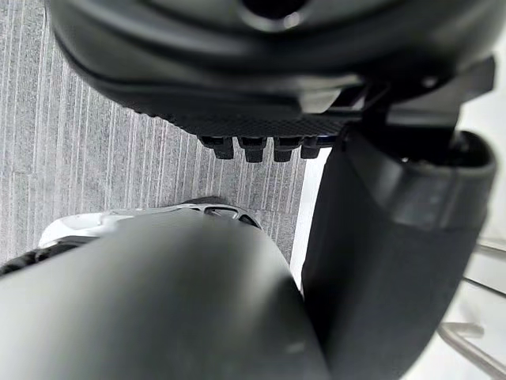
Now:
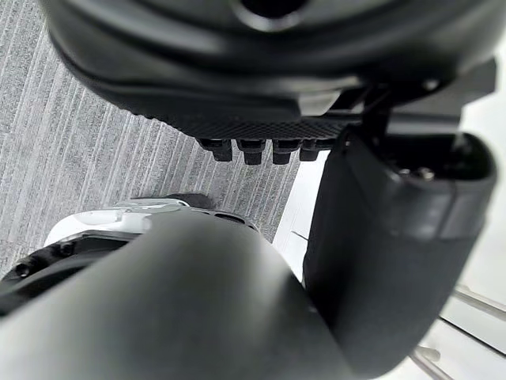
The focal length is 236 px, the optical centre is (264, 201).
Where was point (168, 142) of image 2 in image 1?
[171, 151]
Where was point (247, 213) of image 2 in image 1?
[262, 206]
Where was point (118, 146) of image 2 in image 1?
[128, 164]
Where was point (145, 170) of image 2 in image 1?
[156, 183]
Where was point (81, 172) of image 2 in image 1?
[100, 197]
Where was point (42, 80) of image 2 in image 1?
[49, 118]
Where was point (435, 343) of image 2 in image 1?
[472, 315]
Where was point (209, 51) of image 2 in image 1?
on the gripper
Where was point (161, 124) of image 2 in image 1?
[162, 133]
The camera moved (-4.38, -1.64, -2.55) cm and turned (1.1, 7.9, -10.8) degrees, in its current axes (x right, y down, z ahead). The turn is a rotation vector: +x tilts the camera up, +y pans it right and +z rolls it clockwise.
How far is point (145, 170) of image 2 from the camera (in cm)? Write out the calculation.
Match in image 1: (156, 183)
Lens distortion: small
Without the rotation = (156, 183) rotated by (-1.1, -7.9, 10.8) degrees = (120, 162)
Shift in x = 120 - 145 = -25 px
Pixels from centre = 120 - 264 = -144 px
Depth = (focal length * move right - pixels from centre * move ahead) / shift = (236 * (-4.38) - (-144) * (-2.55)) / (-25) = (-1033.68 - 367.2) / (-25) = -1400.88 / (-25) = 56.0 cm
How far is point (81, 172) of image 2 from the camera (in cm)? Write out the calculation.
Match in image 1: (100, 197)
Lens distortion: small
Without the rotation = (100, 197) rotated by (-1.1, -7.9, 10.8) degrees = (51, 164)
Shift in x = 51 - 81 = -30 px
Pixels from centre = 51 - 264 = -213 px
Depth = (focal length * move right - pixels from centre * move ahead) / shift = (236 * (-4.38) - (-213) * (-2.55)) / (-30) = (-1033.68 - 543.15) / (-30) = -1576.83 / (-30) = 52.6 cm
